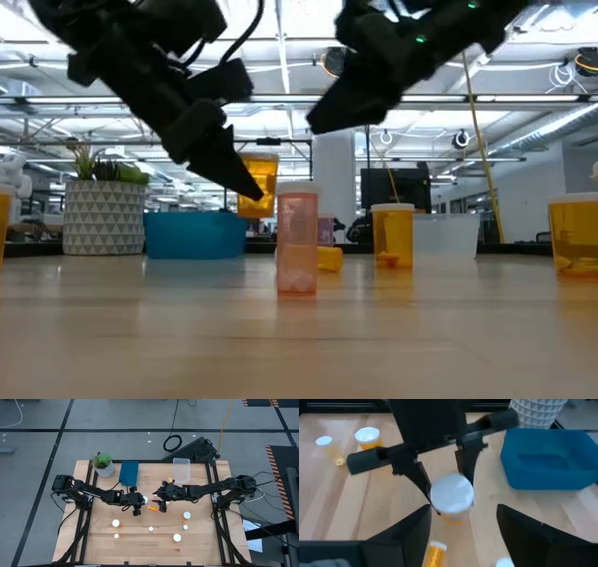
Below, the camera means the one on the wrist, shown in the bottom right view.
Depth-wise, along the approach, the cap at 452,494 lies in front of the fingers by 4.9 centimetres.
